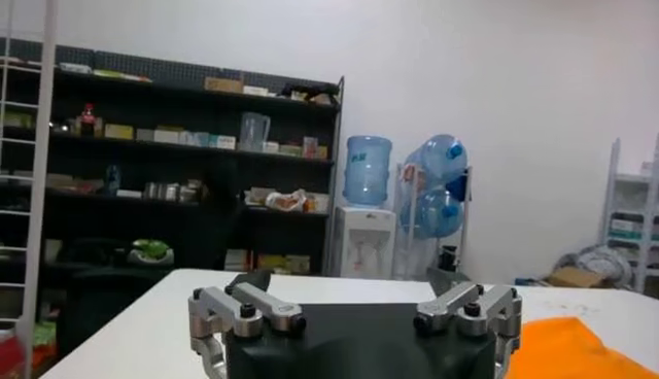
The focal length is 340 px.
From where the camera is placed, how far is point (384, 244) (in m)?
1.917

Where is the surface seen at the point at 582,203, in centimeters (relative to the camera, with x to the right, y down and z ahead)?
(189.1, 8.1, 253.7)

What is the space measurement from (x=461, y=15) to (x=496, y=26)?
274 mm

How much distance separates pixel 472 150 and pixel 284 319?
2.465 metres

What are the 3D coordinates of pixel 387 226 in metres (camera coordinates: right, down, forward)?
(0.308, 0.187, 1.901)

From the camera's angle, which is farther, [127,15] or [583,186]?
[583,186]

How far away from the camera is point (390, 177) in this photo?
2.276m

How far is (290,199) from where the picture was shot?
1867 mm

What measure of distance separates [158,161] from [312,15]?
1325 millimetres

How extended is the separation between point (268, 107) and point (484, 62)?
60.89 inches

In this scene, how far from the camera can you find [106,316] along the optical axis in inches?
43.69

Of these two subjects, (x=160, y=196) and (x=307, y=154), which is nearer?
(x=160, y=196)

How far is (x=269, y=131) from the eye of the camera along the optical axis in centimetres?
212.4

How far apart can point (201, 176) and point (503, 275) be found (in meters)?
2.192

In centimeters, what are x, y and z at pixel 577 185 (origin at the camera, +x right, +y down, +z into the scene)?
(184.3, -5.1, 252.4)

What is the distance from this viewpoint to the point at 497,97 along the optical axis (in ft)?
7.847

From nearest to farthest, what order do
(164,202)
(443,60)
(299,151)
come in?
1. (164,202)
2. (299,151)
3. (443,60)

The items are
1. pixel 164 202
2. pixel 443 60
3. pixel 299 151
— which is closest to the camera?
pixel 164 202

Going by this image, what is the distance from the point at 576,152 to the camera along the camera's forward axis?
251.1 cm

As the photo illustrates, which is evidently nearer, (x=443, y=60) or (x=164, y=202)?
(x=164, y=202)

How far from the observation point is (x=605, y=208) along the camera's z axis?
100.66 inches

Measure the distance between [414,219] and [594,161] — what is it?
1.665m

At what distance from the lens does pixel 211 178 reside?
150.6cm
